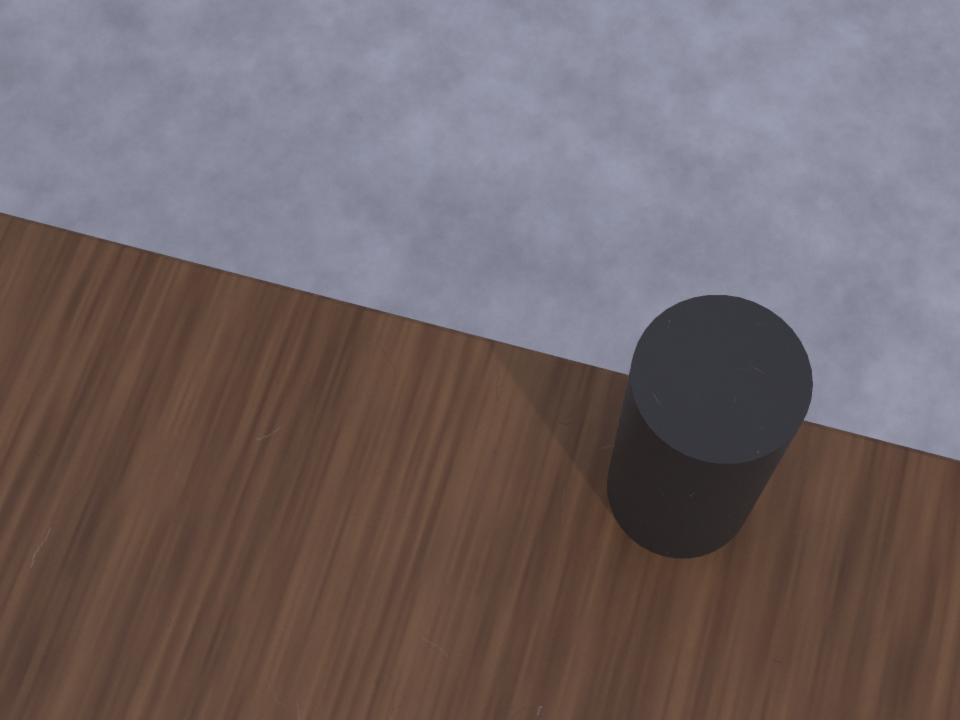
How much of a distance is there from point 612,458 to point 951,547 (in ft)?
0.33

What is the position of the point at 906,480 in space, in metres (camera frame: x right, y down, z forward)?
(0.122, 0.035, 0.404)

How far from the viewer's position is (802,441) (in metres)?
0.41

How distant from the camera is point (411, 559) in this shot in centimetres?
39.9

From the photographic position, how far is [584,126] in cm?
142.0

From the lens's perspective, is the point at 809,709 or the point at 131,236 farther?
the point at 131,236

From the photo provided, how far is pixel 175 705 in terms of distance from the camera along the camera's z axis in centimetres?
38.5

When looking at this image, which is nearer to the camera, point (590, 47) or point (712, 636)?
point (712, 636)

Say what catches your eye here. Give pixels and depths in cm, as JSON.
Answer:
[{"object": "cylinder", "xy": [705, 422], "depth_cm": 31.8}]

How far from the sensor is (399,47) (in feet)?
4.79

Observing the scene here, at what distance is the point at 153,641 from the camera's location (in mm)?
392

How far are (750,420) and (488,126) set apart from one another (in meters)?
1.13

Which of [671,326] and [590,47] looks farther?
[590,47]

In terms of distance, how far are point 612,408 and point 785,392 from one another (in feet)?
0.32

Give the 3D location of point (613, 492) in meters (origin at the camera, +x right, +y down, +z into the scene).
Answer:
(0.037, 0.037, 0.389)

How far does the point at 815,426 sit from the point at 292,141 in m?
1.08

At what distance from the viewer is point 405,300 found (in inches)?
53.28

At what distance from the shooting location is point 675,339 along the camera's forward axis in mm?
326
